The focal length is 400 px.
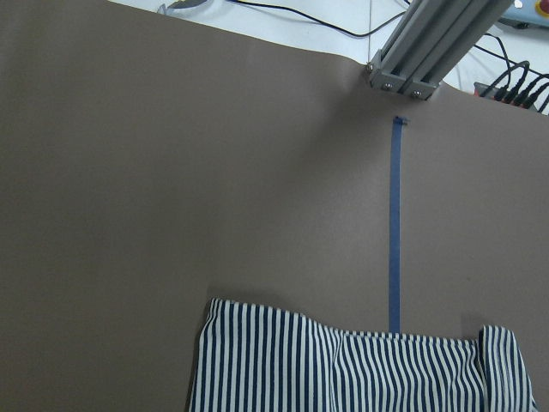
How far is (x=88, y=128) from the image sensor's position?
336mm

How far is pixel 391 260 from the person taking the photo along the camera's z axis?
352 millimetres

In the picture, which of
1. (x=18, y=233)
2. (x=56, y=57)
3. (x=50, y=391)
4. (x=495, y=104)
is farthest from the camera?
(x=495, y=104)

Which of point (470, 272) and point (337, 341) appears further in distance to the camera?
point (470, 272)

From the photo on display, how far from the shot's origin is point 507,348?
332 mm

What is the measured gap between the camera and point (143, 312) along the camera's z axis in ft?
0.96

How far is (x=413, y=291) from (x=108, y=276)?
0.820 feet

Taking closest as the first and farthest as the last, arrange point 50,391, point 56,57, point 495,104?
point 50,391 → point 56,57 → point 495,104

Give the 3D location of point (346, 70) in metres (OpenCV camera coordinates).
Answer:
(0.074, -0.143, 0.414)

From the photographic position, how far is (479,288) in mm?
360

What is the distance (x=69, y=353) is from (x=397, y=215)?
28.8cm

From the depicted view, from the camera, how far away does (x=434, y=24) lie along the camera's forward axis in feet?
1.11

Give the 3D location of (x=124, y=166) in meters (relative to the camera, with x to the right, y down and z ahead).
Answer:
(-0.124, -0.035, 0.331)

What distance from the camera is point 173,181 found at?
335 millimetres

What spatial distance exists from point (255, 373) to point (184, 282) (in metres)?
0.09

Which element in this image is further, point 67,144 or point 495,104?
point 495,104

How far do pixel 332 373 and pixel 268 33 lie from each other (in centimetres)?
44.1

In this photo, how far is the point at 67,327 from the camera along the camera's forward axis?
28.0cm

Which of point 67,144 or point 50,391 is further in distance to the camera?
point 67,144

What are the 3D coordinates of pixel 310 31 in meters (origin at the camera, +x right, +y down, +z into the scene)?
(0.051, -0.250, 0.564)

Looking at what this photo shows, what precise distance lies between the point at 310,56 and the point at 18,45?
27.0cm

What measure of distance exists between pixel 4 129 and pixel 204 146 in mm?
159

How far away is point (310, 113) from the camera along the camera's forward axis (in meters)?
0.39
